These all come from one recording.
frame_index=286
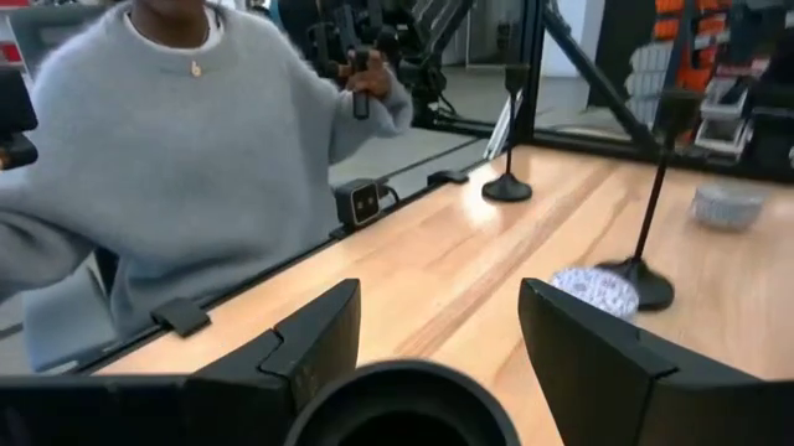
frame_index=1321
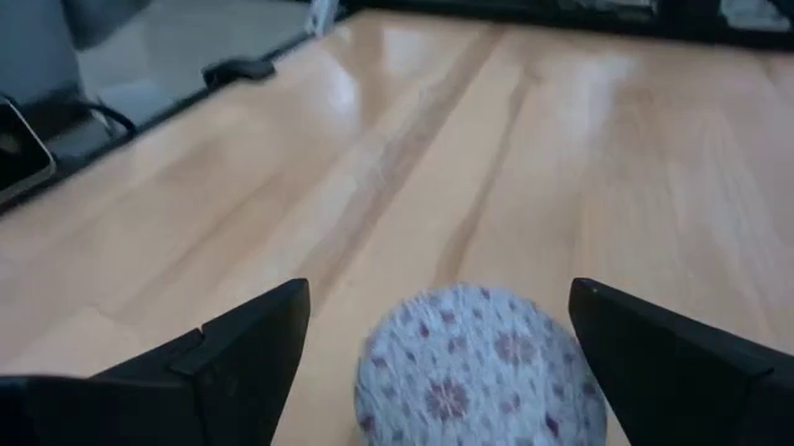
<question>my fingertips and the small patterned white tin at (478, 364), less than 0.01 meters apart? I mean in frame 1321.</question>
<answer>No</answer>
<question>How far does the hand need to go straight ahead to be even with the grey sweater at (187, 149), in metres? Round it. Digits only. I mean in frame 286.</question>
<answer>0.35</answer>
